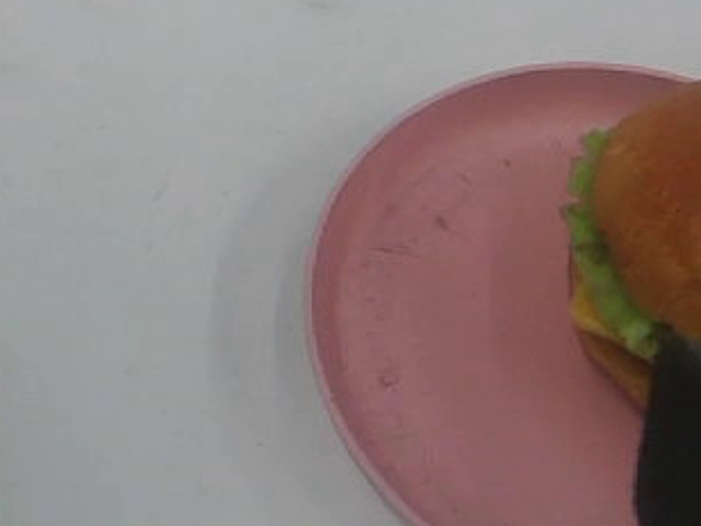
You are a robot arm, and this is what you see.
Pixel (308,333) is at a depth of 14.7 inches.
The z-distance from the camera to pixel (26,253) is 16.5 inches.
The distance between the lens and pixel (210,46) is 18.8 inches.
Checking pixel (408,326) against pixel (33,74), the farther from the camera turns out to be pixel (33,74).
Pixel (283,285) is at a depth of 16.3 inches.
